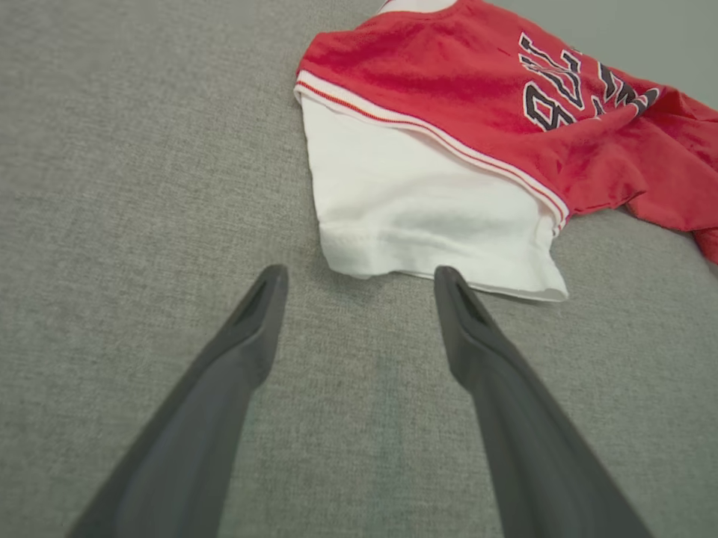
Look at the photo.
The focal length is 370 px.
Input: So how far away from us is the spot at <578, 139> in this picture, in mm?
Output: Depth: 226mm.
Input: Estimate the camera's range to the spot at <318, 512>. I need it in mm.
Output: I'd estimate 112mm.
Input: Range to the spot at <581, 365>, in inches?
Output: It's 6.7in away.
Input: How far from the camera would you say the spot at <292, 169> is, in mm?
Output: 161mm.
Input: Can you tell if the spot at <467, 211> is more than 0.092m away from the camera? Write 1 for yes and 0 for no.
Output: 1
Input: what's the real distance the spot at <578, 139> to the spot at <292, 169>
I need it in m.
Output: 0.184m or so.
